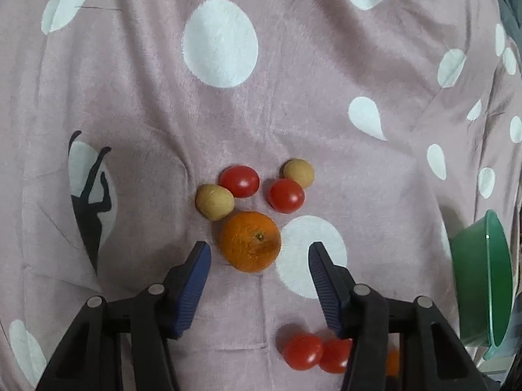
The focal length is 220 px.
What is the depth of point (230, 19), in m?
0.129
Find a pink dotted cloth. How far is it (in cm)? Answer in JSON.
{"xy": [226, 117], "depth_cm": 16.0}
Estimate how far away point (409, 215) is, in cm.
21.2
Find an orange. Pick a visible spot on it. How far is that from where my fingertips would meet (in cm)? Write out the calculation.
Where the fingertips would meet: pixel (262, 248), depth ≈ 13.1 cm
Orange: pixel (250, 241), depth ≈ 13.2 cm
Ahead = object depth − fingertip depth = 13.2 − 13.1 = 0.1 cm
Right of the fingertips ≈ -0.7 cm
Down from the fingertips ≈ -0.4 cm
Straight-line distance = √(ahead² + right² + down²) = √(0.1² + (-0.7)² + (-0.4)²) = 0.8 cm
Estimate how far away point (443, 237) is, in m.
0.188
